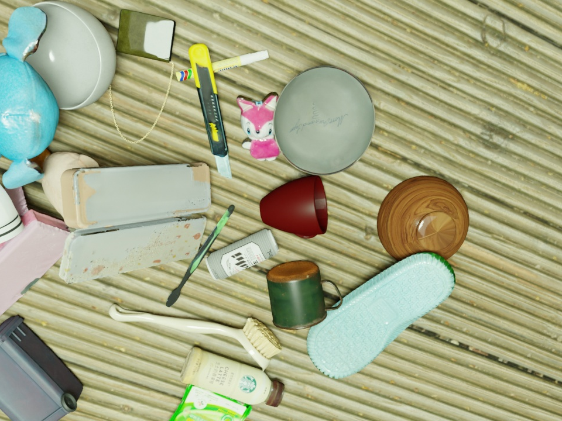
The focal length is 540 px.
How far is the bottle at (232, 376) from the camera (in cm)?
85.1
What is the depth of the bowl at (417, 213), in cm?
82.4
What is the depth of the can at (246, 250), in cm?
81.3
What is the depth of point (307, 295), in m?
0.772
